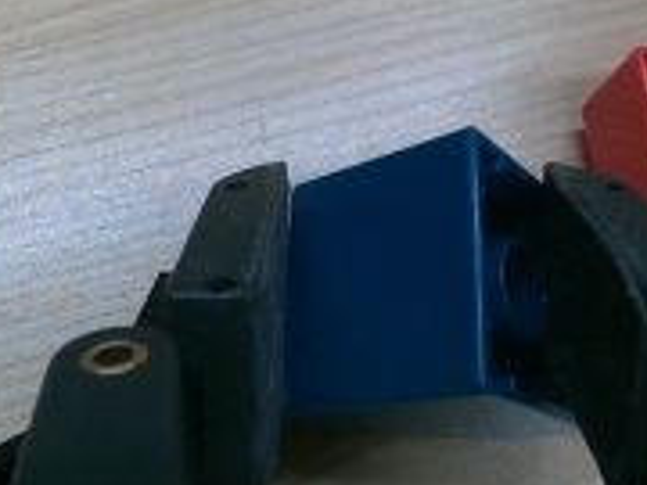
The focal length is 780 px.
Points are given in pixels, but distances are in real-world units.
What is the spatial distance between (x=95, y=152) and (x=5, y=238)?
0.018 meters

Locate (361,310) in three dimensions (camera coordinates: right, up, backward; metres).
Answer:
(0.004, -0.007, -0.085)

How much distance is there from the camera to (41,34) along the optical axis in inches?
4.84

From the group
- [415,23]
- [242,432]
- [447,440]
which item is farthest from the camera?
[415,23]

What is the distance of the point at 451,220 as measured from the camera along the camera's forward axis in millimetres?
81

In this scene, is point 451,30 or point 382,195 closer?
point 382,195

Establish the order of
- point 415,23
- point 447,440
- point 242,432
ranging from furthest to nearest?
point 415,23
point 447,440
point 242,432

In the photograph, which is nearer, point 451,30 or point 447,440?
point 447,440

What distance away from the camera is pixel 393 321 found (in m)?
0.082

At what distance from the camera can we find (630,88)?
11.1cm

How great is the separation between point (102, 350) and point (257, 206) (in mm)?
24

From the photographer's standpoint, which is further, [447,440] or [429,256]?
[447,440]

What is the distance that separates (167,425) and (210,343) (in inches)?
0.45

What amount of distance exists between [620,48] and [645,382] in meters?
0.084

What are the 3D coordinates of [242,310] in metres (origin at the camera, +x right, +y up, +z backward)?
(-0.007, -0.006, -0.072)

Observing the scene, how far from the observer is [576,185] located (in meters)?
0.089

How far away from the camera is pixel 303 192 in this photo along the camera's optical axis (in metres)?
0.095

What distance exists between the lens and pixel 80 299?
4.39 inches

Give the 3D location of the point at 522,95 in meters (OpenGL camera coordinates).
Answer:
(0.034, 0.025, -0.132)

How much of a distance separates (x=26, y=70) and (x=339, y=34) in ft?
0.166

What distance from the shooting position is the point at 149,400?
66mm

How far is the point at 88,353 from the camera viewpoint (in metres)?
0.072
